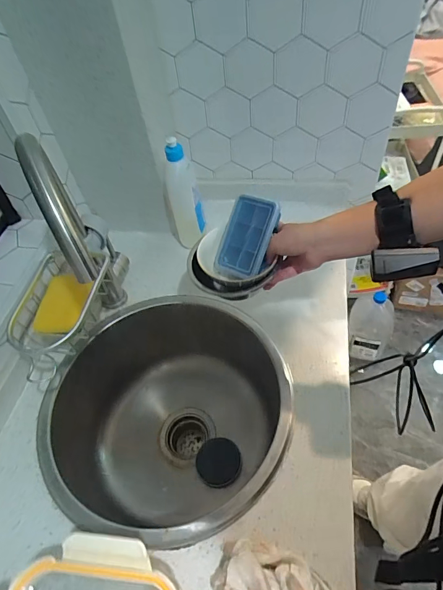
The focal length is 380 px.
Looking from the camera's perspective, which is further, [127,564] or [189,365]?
[189,365]

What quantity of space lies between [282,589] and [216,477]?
0.991 ft

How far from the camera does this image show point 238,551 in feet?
1.44

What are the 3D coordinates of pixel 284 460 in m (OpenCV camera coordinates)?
(0.087, 0.226, 0.522)

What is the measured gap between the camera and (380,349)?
1.36m

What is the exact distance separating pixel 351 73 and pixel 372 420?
102.3 cm

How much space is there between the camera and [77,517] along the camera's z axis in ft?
1.67

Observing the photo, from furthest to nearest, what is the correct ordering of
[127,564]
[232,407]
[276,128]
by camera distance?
[232,407], [276,128], [127,564]

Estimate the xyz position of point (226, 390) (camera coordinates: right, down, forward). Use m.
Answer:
(0.010, 0.206, 0.825)

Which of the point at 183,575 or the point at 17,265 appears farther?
the point at 17,265

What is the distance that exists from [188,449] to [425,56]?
4.279ft

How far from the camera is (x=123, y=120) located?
0.63m

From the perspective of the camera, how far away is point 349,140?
74.3cm

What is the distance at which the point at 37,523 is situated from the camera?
0.51 metres

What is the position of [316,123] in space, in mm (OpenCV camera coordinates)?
(179, -323, 723)

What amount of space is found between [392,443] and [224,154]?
1.04 metres

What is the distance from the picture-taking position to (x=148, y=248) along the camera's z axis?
809 mm

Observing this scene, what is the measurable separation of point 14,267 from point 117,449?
1.249 feet

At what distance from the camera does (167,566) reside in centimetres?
46.4

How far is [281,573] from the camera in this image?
1.372 feet

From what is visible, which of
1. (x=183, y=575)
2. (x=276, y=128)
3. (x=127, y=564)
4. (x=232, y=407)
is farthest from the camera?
(x=232, y=407)

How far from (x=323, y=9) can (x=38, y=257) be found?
1.908 feet
